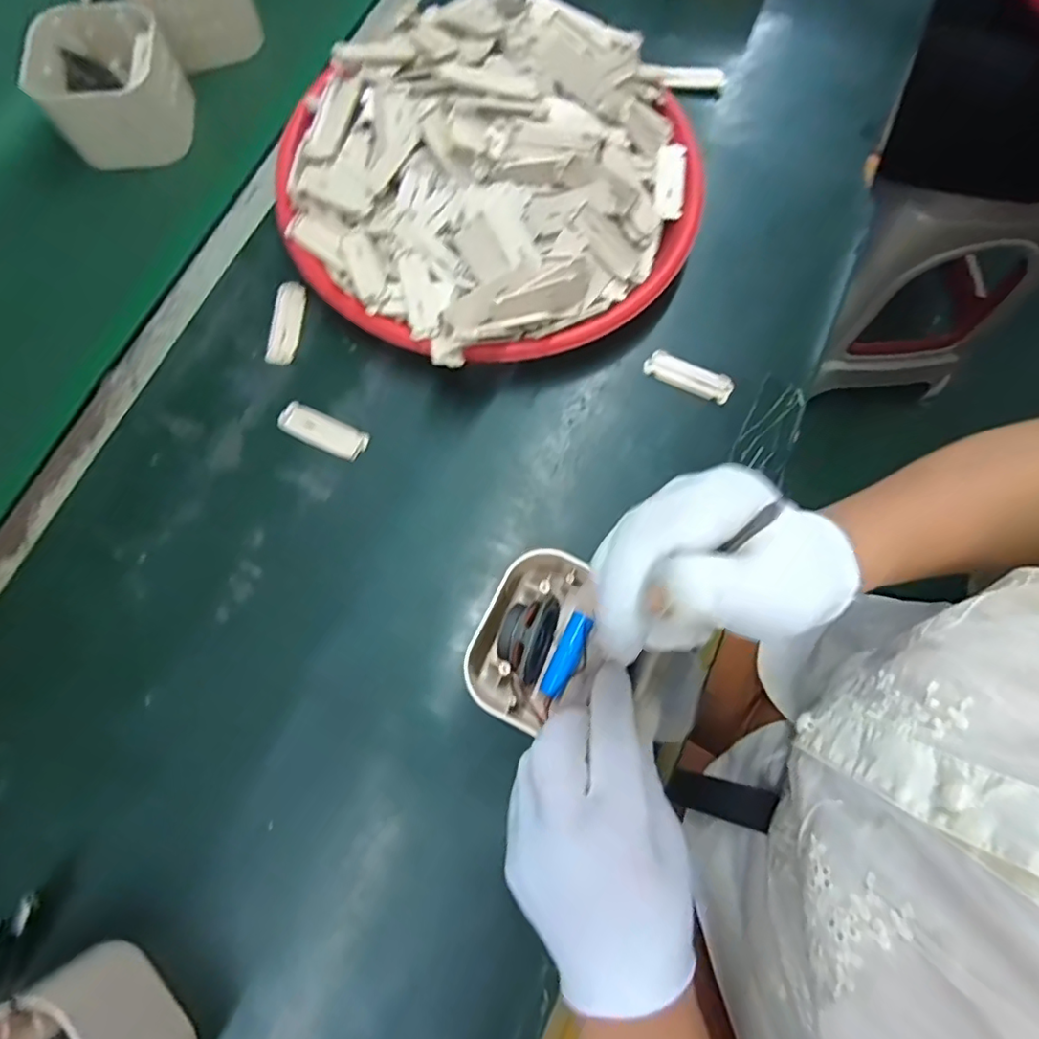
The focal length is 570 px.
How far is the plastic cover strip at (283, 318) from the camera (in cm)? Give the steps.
Endpoints: (294, 281), (279, 365)
Physical size ≈ 6.0 cm
Size in the image = √((294 - 279)² + (365 - 281)²) = 85 px
Depth = focal length · physical size / size in the image = 570 · 6.0 / 85 = 40.2 cm
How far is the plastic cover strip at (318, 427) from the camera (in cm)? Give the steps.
Endpoints: (281, 412), (365, 450)
Physical size ≈ 6.1 cm
Size in the image = √((365 - 281)² + (450 - 412)²) = 92 px
Depth = focal length · physical size / size in the image = 570 · 6.1 / 92 = 37.8 cm
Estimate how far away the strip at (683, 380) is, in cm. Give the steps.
Endpoints: (645, 360), (731, 393)
Physical size ≈ 6.4 cm
Size in the image = √((731 - 645)² + (393 - 360)²) = 92 px
Depth = focal length · physical size / size in the image = 570 · 6.4 / 92 = 39.7 cm
